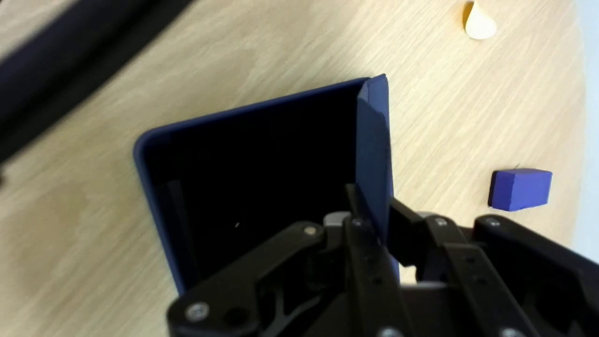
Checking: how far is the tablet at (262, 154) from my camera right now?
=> 23.7 cm
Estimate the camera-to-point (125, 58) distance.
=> 18.3 cm
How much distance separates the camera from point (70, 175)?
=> 17.8 cm
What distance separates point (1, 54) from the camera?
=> 15.6 cm
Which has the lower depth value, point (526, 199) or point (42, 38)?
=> Point (42, 38)
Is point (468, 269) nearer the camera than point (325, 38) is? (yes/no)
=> Yes
